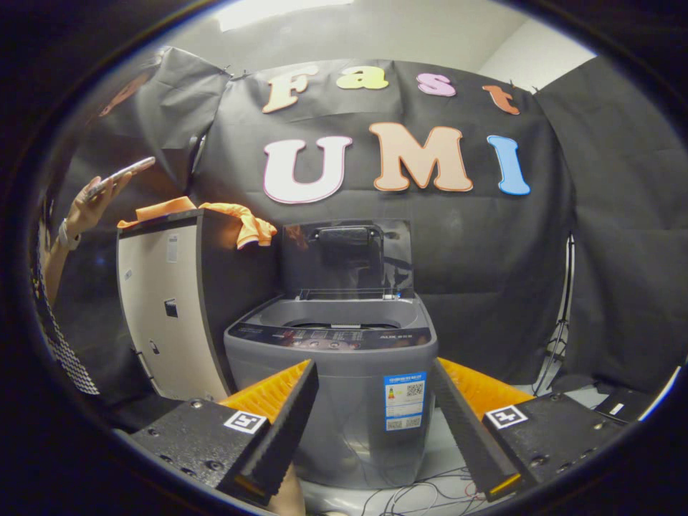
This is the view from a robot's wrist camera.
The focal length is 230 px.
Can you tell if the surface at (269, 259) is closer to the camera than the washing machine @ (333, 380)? no
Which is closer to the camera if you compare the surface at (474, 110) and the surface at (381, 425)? the surface at (381, 425)
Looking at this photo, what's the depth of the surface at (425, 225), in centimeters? approximately 64.3 centimetres
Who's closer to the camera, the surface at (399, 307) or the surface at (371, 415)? the surface at (371, 415)
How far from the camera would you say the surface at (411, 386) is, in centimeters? approximately 28.2 centimetres
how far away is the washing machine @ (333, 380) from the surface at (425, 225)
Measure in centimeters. approximately 53.3 centimetres
